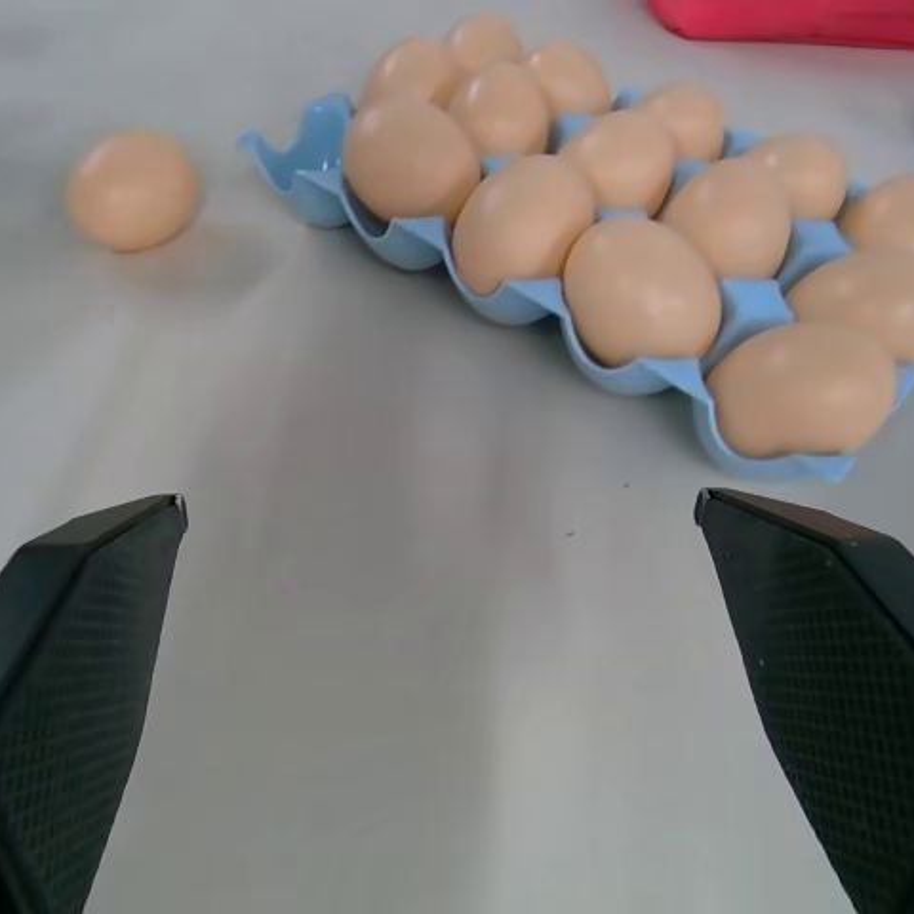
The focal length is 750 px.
Jaw opening for the loose egg? -> 0.048 m
Which one is closer up, the carton or the loose egg? -> the carton
The carton and the loose egg: distance? -> 0.187 m
